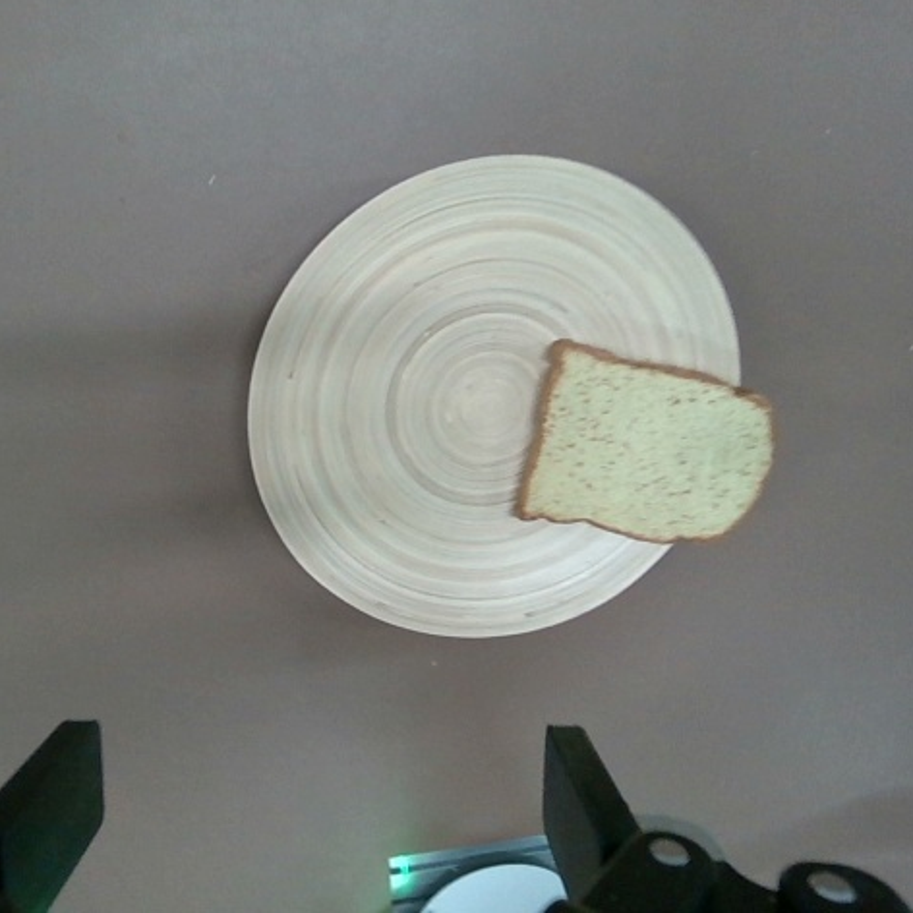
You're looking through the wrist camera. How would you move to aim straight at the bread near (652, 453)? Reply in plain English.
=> Adjust 181 mm to the right and 38 mm up.
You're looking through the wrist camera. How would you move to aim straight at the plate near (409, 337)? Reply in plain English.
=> Adjust 31 mm to the right and 108 mm up.
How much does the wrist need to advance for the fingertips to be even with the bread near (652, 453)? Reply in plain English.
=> 298 mm.
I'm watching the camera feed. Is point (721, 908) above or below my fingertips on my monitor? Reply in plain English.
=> Point (721, 908) appears below the fingertips in the image.
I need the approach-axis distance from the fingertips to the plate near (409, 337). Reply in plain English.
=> That'd be 293 mm.
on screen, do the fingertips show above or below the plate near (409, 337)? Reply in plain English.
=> The fingertips appear below the plate near (409, 337) in the image.
